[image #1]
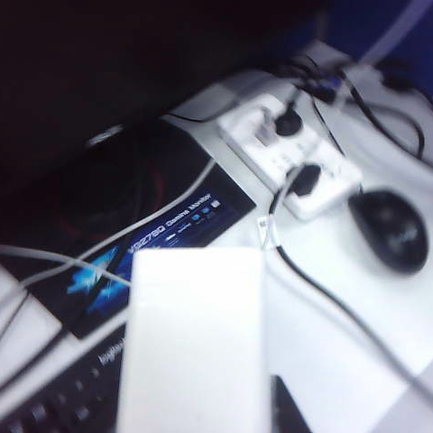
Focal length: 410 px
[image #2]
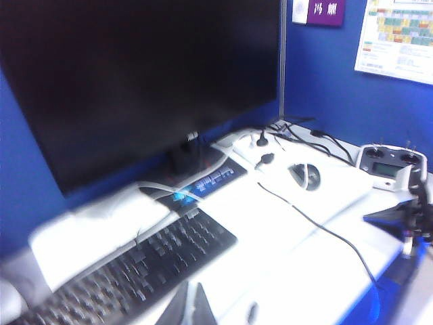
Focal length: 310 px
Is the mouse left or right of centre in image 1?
Right.
